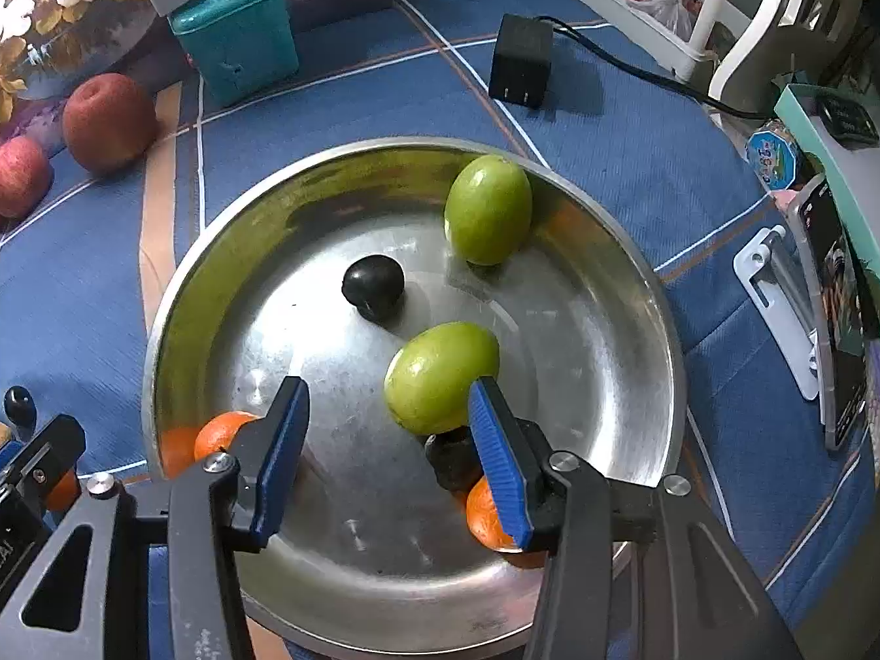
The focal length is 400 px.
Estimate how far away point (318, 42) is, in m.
0.299
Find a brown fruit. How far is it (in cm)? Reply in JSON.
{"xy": [110, 121], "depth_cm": 22.1}
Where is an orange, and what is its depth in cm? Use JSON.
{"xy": [215, 437], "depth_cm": 14.4}
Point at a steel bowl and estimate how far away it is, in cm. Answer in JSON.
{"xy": [374, 570], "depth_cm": 14.3}
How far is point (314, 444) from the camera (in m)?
0.171
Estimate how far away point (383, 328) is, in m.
0.191
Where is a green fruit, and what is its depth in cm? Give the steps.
Location: (429, 378)
Opposite edges: (406, 428), (472, 324)
Apparent size = √((472 − 406)² + (428 − 324)²) = 123 px
Actual size ≈ 4.8 cm
Depth = focal length × actual size / apparent size = 400 × 4.8 / 123 = 15.6 cm
